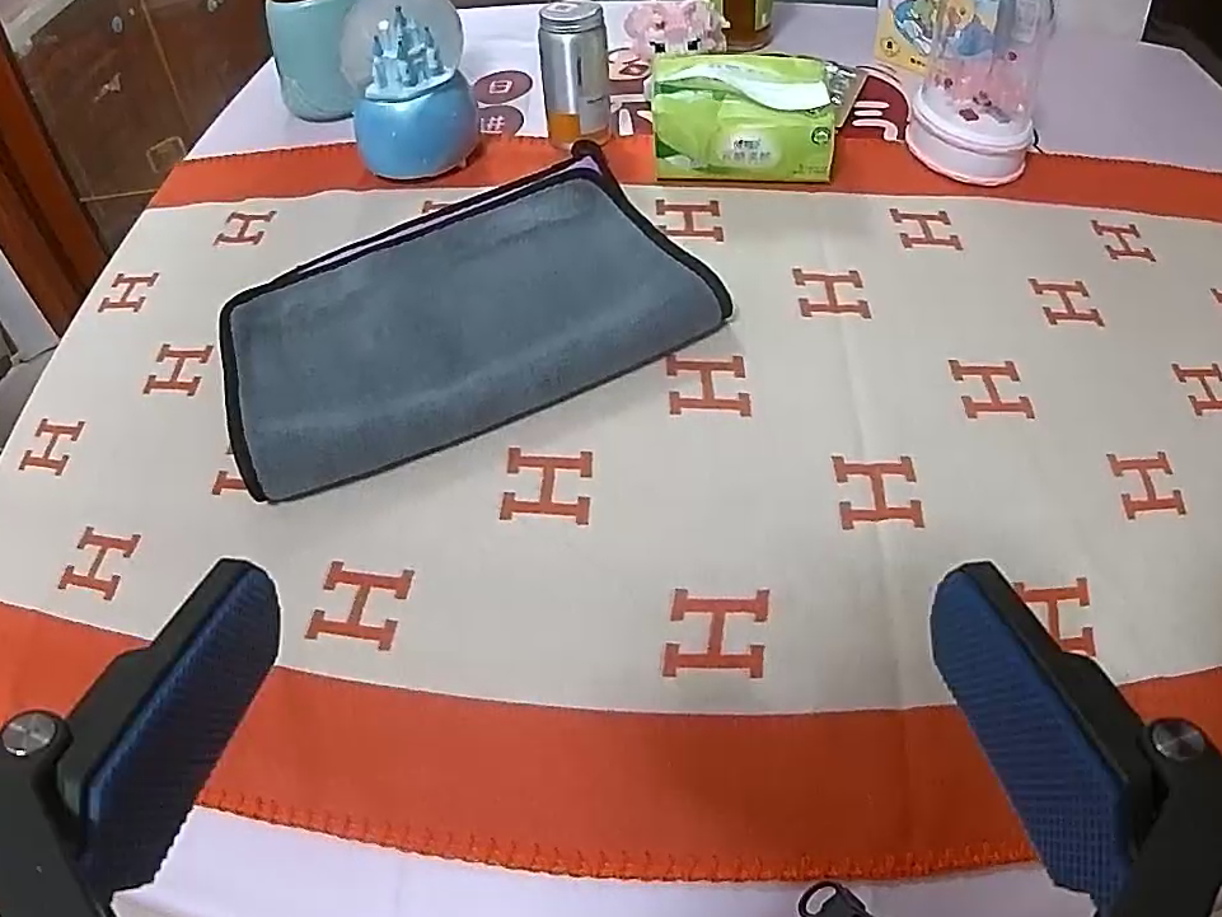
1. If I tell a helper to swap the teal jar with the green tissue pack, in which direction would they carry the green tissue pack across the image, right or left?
left
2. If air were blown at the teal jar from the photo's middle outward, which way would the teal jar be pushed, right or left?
left
